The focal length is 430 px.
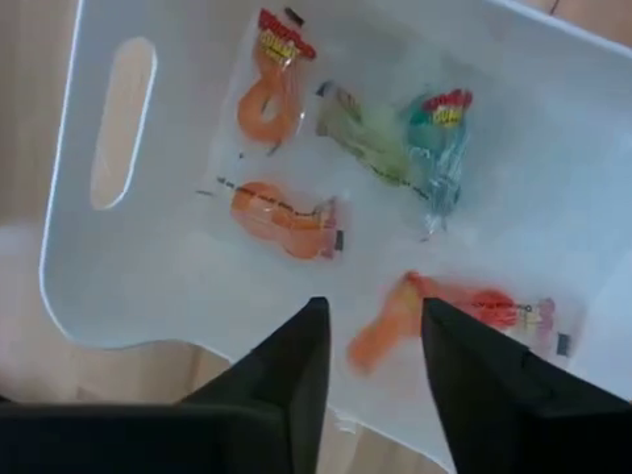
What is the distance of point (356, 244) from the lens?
191 mm

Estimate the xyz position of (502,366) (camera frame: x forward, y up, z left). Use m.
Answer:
(0.067, -0.021, -0.030)

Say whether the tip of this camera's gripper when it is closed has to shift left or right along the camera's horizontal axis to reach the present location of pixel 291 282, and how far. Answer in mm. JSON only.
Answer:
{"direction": "left", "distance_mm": 27}

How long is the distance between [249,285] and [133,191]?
0.063 metres

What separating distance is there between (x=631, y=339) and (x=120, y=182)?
0.811 feet

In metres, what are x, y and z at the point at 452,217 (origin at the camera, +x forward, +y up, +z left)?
(0.178, 0.008, -0.058)

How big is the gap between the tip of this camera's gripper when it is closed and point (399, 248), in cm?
8.2

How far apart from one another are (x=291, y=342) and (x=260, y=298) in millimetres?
110

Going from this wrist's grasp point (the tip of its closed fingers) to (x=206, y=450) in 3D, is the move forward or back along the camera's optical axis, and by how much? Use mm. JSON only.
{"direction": "back", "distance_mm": 72}

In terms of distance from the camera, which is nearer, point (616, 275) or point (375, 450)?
point (616, 275)

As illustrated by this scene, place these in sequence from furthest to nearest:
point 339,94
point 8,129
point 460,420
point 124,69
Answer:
point 8,129
point 124,69
point 339,94
point 460,420

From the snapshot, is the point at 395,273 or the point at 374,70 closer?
the point at 374,70

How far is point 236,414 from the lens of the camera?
4.0 centimetres

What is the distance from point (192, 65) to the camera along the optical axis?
162 millimetres

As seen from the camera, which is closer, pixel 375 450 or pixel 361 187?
pixel 361 187

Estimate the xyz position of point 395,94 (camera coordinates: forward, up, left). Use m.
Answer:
(0.168, 0.057, -0.032)

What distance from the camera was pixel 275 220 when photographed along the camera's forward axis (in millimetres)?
193

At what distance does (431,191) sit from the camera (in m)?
0.176

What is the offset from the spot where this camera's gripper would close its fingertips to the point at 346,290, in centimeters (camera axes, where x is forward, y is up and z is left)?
(8.9, -0.5, 0.1)

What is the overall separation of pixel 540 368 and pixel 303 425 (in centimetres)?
4.0

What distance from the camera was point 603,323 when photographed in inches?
6.92

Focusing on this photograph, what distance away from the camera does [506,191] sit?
169mm

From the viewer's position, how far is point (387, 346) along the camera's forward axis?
0.639ft

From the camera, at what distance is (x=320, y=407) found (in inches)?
3.43

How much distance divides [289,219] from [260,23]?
3.19 inches

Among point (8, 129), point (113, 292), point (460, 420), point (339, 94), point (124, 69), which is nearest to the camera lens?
point (460, 420)

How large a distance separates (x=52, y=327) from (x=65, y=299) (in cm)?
14.5
